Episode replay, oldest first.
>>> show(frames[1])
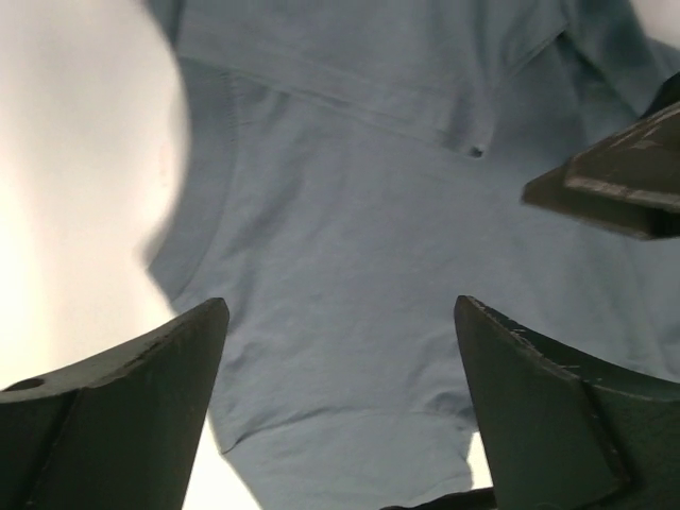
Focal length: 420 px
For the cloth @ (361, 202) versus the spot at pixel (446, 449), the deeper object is the spot at pixel (446, 449).
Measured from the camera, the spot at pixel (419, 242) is 11.9 inches away.
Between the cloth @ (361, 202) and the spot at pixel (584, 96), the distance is 7.0 inches.
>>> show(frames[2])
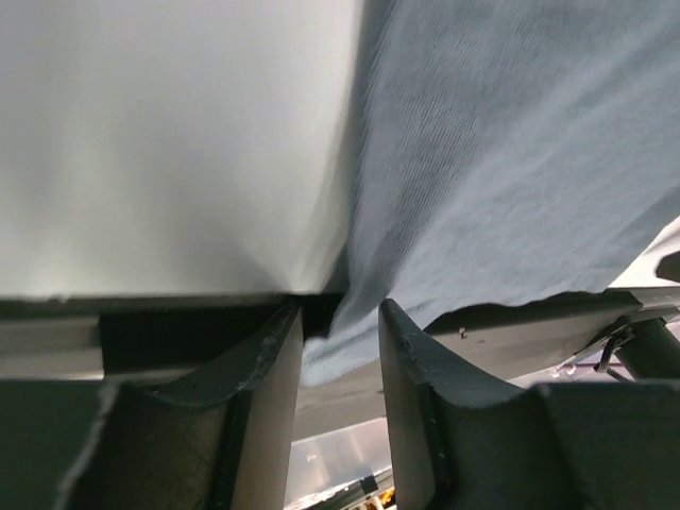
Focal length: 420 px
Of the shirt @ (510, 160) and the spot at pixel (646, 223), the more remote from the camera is the spot at pixel (646, 223).
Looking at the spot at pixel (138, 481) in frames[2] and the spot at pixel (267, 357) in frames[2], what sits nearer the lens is the spot at pixel (138, 481) in frames[2].
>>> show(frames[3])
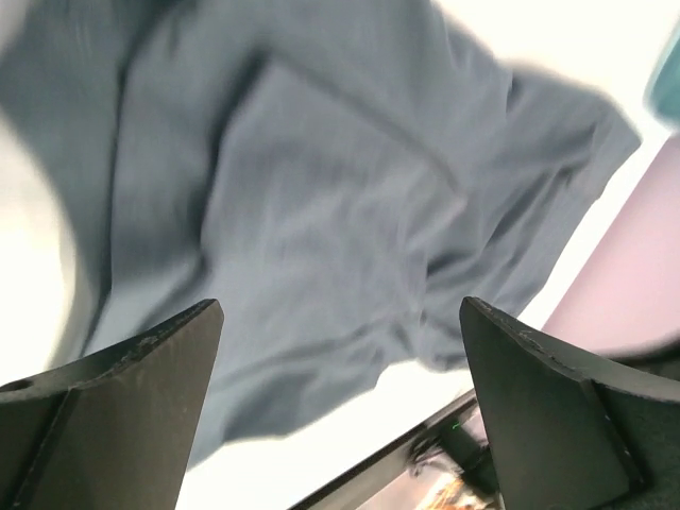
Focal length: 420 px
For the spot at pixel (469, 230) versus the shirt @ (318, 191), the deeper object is the spot at pixel (469, 230).
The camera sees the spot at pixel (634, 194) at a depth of 28.7 inches.
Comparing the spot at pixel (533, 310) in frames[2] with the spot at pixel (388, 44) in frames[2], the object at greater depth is the spot at pixel (533, 310) in frames[2].
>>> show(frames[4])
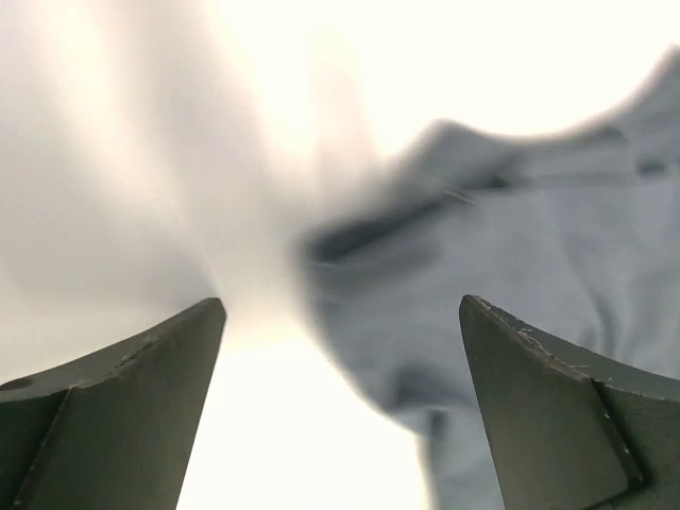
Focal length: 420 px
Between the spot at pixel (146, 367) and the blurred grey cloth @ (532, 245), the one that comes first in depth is the spot at pixel (146, 367).
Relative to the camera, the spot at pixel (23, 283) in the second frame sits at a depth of 3.3 inches.
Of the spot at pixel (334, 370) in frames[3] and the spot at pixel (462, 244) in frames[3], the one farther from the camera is the spot at pixel (462, 244) in frames[3].
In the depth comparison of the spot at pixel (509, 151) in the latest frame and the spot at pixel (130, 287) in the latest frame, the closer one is the spot at pixel (130, 287) in the latest frame.
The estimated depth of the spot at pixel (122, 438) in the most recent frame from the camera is 3.3 inches.
